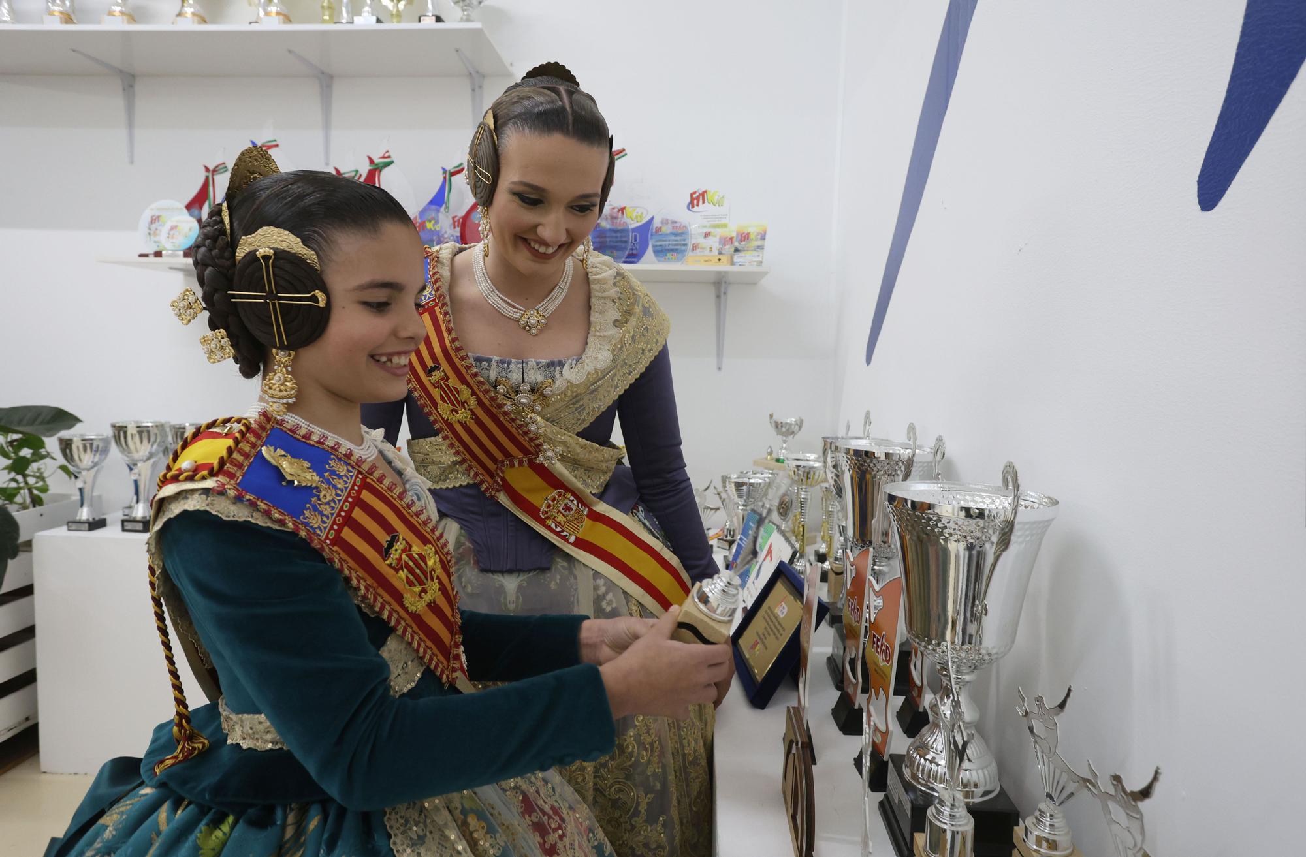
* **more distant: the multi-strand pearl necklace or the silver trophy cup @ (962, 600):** multi-strand pearl necklace
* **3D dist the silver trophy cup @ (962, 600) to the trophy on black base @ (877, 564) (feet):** 1.3
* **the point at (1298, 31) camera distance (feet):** 2.7
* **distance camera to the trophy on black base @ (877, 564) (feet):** 4.8
